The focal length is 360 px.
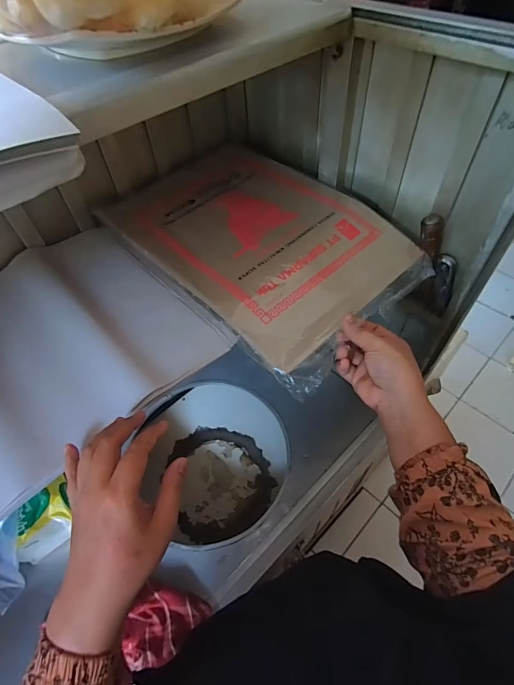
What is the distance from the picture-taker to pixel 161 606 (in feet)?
2.020

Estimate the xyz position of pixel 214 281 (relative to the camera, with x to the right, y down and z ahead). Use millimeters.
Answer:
(-53, -76, 455)

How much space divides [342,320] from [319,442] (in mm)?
414

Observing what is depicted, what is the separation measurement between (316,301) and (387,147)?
0.242 meters

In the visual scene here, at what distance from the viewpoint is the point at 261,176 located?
598mm

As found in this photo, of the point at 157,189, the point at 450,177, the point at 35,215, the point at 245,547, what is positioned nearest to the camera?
the point at 450,177

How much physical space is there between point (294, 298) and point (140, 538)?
0.976 ft

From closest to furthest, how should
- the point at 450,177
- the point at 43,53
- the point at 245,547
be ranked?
the point at 43,53 < the point at 450,177 < the point at 245,547

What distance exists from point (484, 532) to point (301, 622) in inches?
8.24

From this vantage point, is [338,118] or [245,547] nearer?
[338,118]

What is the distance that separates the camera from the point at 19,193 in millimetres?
249

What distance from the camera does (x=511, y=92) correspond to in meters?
0.364

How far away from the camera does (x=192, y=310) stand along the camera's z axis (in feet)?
1.509

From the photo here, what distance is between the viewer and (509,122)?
1.252ft

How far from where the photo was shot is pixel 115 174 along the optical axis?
0.562 m

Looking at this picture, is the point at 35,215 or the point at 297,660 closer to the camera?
the point at 297,660

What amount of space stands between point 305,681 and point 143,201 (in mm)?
654

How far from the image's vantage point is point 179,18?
30.4cm

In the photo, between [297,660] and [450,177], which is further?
[450,177]

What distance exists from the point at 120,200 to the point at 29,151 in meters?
0.379

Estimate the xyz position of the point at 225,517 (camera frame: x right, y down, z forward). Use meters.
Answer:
(-0.074, 0.412, 0.856)

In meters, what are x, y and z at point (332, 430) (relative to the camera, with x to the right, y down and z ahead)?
(0.159, 0.185, 0.767)

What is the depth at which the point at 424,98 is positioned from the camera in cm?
42.4
